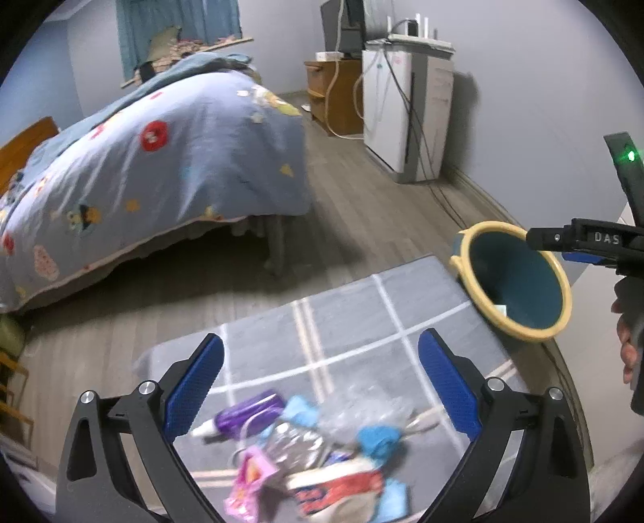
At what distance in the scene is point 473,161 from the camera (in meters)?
0.83

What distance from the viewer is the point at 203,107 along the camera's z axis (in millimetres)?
422

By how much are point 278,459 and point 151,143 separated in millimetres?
640

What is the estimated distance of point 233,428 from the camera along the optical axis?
0.774 feet

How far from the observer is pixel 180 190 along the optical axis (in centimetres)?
49.4

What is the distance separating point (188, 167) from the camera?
47.0 cm

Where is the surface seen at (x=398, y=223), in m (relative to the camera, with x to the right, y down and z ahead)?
(0.263, -0.146, 0.828)

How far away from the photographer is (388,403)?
0.26 m

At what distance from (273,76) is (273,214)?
8.990ft

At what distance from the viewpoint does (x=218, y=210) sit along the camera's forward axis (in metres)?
0.51

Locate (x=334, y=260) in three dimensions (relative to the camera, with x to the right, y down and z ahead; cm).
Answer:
(3.5, -1.6, 73.6)

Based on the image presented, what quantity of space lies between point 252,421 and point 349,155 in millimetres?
1251

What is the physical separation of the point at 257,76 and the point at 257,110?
600mm

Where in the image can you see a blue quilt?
(161, 160)

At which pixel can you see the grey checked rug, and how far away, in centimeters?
(362, 314), 35.3 centimeters

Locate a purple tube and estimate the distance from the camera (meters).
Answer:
(246, 414), 0.242 meters

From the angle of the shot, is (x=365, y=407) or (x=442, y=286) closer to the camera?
(x=365, y=407)

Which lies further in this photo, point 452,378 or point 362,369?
point 362,369

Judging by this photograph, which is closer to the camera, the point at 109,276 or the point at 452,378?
the point at 452,378

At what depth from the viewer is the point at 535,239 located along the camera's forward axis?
0.500 feet

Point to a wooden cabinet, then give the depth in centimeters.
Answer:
(334, 100), 122.6 centimeters
